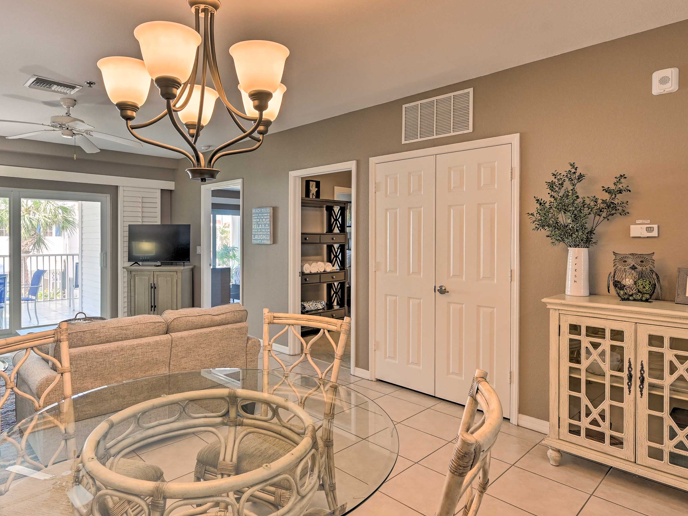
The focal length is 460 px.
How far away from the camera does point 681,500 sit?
8.58 ft

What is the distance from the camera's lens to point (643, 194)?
2.94 metres

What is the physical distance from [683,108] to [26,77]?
442 centimetres

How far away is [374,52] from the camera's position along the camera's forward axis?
3.03m

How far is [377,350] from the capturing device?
4.37 meters

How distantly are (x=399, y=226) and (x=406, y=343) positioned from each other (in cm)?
103

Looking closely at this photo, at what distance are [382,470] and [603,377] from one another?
1.88 meters

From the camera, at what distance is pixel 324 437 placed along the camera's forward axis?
1.64m

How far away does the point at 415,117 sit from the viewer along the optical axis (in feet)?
13.0

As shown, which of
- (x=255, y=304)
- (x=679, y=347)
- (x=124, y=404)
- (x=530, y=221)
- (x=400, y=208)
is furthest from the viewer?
(x=255, y=304)

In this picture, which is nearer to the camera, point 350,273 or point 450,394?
point 450,394

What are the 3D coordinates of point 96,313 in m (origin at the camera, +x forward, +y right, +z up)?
(6.46, -3.66, -0.81)

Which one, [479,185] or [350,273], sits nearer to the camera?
[479,185]

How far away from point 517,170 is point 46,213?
19.4 ft

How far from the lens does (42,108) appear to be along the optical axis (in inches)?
161

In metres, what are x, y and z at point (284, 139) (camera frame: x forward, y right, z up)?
(5.09, -0.69, 1.34)

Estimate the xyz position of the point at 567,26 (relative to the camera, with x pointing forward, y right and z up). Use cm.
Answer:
(277, 128, 135)

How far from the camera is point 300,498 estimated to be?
126 centimetres

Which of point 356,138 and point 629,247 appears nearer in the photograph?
point 629,247

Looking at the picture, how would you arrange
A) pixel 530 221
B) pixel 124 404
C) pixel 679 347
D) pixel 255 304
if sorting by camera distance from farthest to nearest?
pixel 255 304 > pixel 530 221 > pixel 679 347 > pixel 124 404

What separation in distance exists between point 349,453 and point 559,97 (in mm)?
2788

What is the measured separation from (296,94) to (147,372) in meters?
2.51

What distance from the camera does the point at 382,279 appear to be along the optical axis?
4300 mm
